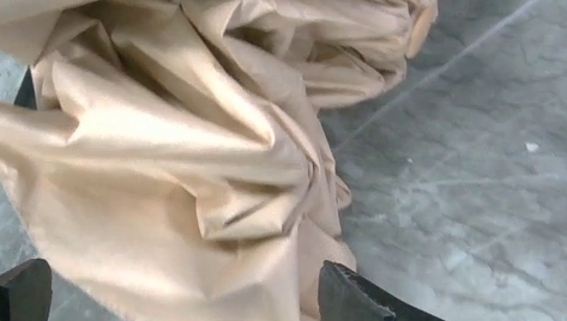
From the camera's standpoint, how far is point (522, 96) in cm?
23.6

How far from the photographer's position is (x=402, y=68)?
0.214 metres

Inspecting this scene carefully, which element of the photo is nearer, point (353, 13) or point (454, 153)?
point (353, 13)

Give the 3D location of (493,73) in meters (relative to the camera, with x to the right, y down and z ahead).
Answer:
(0.087, -0.036, 0.238)

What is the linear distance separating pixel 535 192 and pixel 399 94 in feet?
0.230

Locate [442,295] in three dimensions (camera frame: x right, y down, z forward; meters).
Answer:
(0.072, 0.062, 0.247)

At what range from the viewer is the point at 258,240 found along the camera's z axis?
0.172 meters

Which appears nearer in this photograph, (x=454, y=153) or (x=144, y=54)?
(x=144, y=54)

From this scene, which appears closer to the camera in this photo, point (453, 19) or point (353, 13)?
point (353, 13)

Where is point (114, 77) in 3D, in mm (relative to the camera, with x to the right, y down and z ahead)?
(-54, -27, 163)

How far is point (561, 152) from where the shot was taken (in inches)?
9.21

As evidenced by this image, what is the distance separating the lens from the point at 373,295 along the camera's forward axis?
0.114 metres

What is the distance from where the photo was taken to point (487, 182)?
0.790 feet

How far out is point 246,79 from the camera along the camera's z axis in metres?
0.167

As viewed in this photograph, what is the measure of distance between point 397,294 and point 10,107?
189 mm

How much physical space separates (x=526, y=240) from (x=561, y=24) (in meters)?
0.089

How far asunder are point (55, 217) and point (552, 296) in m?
0.211

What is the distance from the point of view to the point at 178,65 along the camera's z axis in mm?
165

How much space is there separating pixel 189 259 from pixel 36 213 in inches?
2.69

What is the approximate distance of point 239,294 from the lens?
6.60 inches
